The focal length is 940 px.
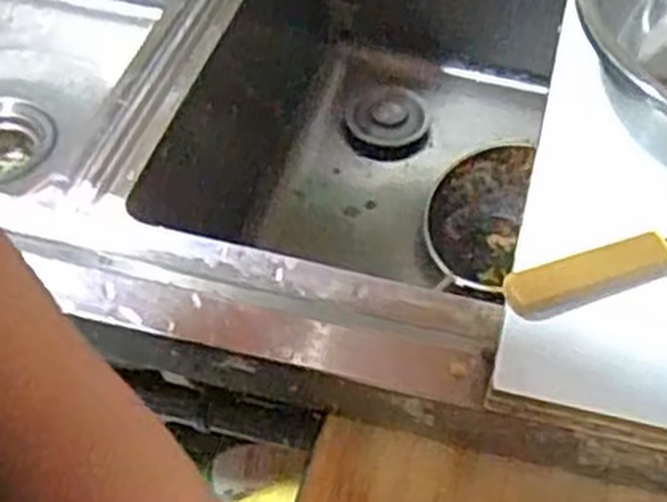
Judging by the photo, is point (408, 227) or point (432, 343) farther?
point (408, 227)

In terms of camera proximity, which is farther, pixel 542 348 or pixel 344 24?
pixel 344 24

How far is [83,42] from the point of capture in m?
1.041

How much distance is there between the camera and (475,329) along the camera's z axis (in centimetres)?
52.2

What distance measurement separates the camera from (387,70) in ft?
3.229

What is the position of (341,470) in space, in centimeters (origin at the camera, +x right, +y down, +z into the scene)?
(0.5, 12.3, 53.6)

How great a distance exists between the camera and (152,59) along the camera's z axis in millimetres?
1023

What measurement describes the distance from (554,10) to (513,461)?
52.6 cm

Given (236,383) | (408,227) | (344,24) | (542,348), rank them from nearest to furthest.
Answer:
(542,348)
(236,383)
(408,227)
(344,24)

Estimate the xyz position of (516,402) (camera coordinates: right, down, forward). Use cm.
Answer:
(9.4, 7.7, 47.5)

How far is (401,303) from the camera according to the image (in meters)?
0.540

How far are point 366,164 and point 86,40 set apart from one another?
0.351 meters

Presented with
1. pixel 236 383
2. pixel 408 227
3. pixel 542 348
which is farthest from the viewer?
pixel 408 227

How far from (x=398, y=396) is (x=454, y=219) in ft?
1.301

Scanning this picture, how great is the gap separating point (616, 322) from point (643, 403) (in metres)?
0.051

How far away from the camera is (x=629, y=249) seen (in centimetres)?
49.9

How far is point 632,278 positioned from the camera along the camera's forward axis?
502 mm

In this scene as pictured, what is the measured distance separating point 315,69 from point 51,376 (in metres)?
0.692

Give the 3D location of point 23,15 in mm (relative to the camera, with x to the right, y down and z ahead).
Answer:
(-337, -258, 1052)

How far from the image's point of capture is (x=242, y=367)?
0.529 m

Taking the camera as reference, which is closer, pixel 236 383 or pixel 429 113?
pixel 236 383

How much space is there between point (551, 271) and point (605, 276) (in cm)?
3.3

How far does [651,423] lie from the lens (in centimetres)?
45.8
